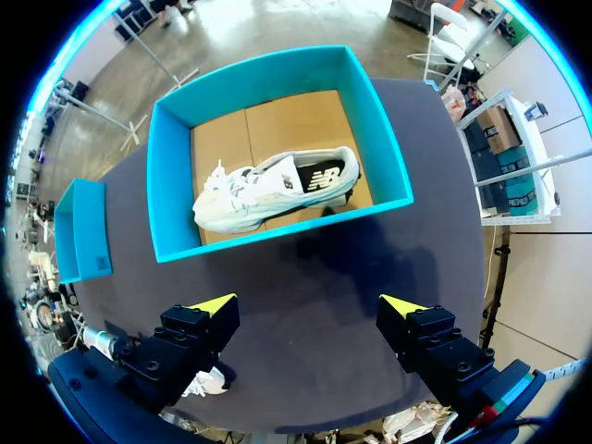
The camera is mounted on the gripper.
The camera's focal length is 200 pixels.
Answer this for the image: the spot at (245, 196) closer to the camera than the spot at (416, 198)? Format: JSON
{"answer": true}
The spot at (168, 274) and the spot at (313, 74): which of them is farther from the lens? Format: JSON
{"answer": "spot at (168, 274)"}
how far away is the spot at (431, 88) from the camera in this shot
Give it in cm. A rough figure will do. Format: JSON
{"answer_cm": 37}
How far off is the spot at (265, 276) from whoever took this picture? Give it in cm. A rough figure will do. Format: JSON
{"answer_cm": 36}
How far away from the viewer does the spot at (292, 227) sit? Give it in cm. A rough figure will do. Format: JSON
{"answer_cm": 22}
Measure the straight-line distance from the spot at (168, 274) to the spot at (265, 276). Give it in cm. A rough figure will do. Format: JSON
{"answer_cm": 24}
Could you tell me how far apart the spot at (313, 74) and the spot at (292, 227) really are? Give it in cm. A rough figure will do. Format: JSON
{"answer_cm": 31}
